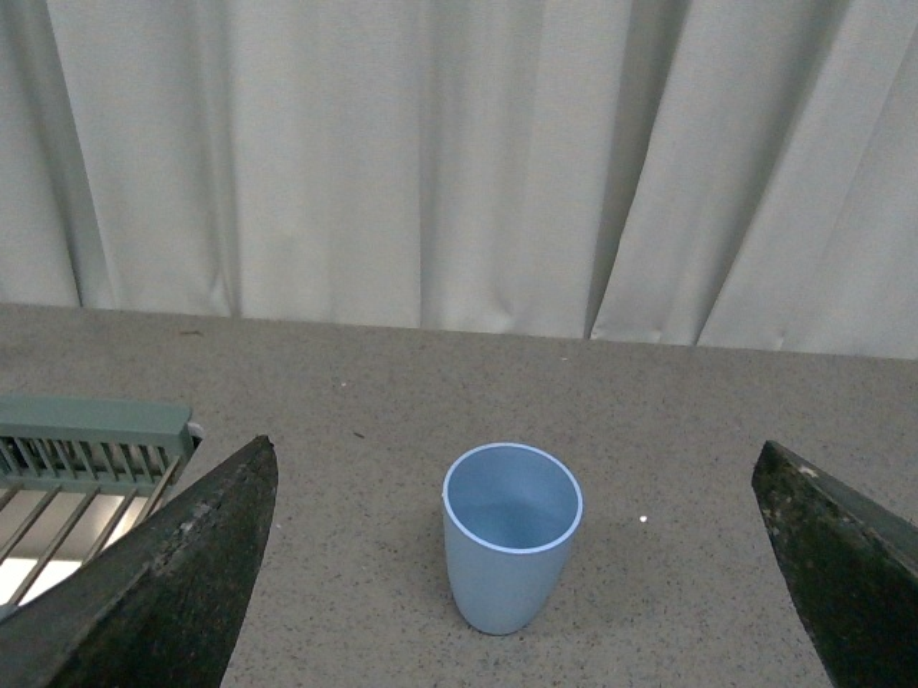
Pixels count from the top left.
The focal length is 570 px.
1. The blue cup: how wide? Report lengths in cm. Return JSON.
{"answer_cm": 7.1}
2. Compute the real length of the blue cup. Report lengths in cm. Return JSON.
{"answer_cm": 11.8}
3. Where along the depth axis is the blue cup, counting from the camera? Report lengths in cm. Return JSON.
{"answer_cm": 37.8}
